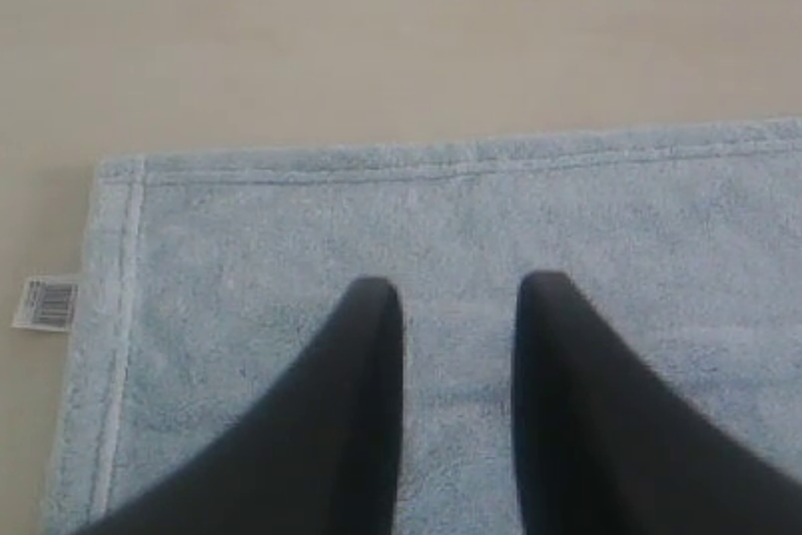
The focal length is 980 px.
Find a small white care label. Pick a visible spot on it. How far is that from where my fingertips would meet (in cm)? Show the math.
Where the fingertips would meet: pixel (472, 391), depth ≈ 12.0 cm
Small white care label: pixel (46, 300), depth ≈ 40.4 cm
Ahead = object depth - fingertip depth = 40.4 - 12.0 = 28.4 cm
Right of the fingertips ≈ -17.0 cm
Down from the fingertips ≈ 3.8 cm
Straight-line distance = √(ahead² + right² + down²) = √(28.4² + (-17.0)² + 3.8²) = 33.3 cm
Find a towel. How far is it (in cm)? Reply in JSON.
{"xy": [723, 236], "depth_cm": 44.5}
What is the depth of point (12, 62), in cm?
51.2
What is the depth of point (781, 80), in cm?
52.9
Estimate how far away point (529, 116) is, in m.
0.50
